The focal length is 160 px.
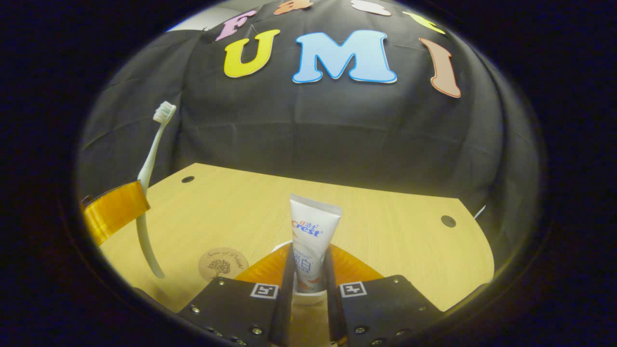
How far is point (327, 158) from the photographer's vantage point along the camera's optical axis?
0.51m

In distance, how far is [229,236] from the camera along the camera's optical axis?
9.68 inches

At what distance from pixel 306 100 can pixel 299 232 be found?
480 millimetres

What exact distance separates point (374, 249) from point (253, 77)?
73.6cm

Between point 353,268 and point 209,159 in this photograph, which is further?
point 209,159

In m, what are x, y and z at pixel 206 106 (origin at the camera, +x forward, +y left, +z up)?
(0.573, 0.530, 0.415)

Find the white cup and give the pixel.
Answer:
[310,298]

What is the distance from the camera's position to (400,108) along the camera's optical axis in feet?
1.18

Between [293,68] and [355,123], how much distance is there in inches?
12.76

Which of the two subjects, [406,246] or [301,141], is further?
[301,141]

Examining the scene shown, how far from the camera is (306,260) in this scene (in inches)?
4.30

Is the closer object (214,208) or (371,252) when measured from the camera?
(371,252)

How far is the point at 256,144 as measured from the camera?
575 mm

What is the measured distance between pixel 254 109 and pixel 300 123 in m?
0.21

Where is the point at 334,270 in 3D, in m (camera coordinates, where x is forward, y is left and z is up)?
(0.091, -0.018, -0.075)

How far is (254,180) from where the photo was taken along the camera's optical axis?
1.506ft

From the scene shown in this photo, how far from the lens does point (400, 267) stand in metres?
0.18

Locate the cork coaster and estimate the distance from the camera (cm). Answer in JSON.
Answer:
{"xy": [223, 263], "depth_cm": 18.6}

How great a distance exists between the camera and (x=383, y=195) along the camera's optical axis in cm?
38.9

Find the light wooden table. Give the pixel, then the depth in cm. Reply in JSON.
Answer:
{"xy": [395, 241], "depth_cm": 23.8}

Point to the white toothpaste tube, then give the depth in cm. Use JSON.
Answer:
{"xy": [312, 230], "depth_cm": 10.8}
